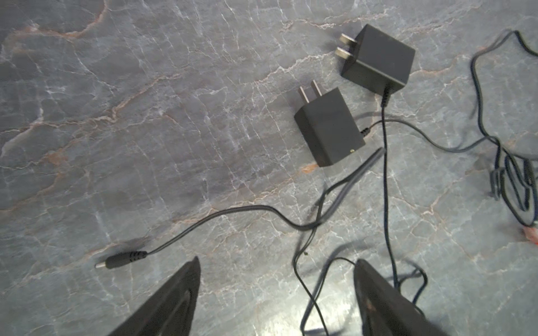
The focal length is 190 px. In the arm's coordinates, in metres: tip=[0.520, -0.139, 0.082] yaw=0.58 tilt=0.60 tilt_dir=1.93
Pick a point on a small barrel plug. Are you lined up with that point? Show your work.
Small barrel plug: at (122, 260)
Where the gripper would land if it went straight down: (258, 240)
Gap right in the picture: about -0.101 m
Gap up in the picture: about -0.009 m
Picture right, in the arm's axes = (cos(yaw), sin(yaw)) = (cos(0.58), sin(0.58)) = (0.836, 0.548)
Picture up, in the arm's axes = (-sin(yaw), cos(yaw)) = (-0.548, 0.836)
Move = gap right * picture right + gap up * picture up = -0.101 * (0.836, 0.548) + (-0.009) * (-0.548, 0.836) = (-0.080, -0.063) m
Goal = tip + move = (0.520, -0.139) + (-0.080, -0.063) = (0.440, -0.202) m
Length of the move = sqrt((-0.080)^2 + (-0.063)^2) = 0.102 m
Lined up (within 0.02 m)? 0.102 >= 0.02, so no
